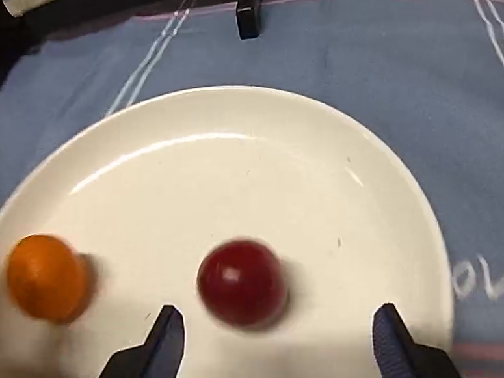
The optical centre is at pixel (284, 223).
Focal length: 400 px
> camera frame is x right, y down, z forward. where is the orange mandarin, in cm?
(-11.8, 3.3, 17.4)
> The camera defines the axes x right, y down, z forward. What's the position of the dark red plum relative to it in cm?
(-1.5, 2.8, 15.4)
